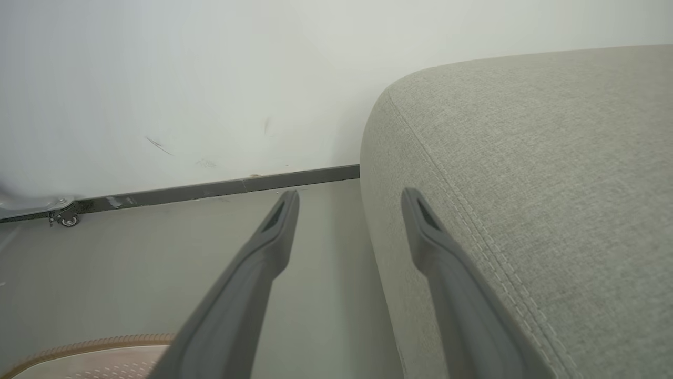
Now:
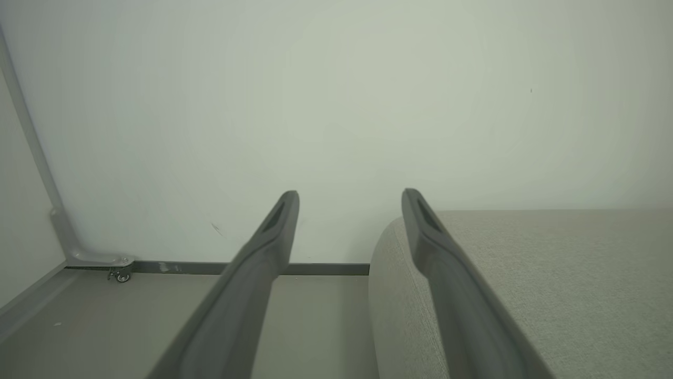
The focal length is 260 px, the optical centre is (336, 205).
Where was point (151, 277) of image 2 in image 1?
[103, 216]
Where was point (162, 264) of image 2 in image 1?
[110, 199]
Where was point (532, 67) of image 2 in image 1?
out of view
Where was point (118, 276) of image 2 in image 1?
[61, 220]
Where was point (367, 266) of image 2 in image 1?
[356, 168]
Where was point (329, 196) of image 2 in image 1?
[296, 74]
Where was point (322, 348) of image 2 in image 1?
[313, 268]
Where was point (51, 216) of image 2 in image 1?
out of view
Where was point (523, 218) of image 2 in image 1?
[590, 52]
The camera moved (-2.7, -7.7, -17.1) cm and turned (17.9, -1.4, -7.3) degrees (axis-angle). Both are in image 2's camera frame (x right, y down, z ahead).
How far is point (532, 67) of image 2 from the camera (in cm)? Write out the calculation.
Same point in image 1: out of view, so can't triangulate
Depth by eye ≈ 62.4 cm
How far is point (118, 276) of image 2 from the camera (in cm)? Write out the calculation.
Same point in image 1: (61, 220)
Lens distortion: too large to triangulate
Depth by eye ≈ 84.6 cm
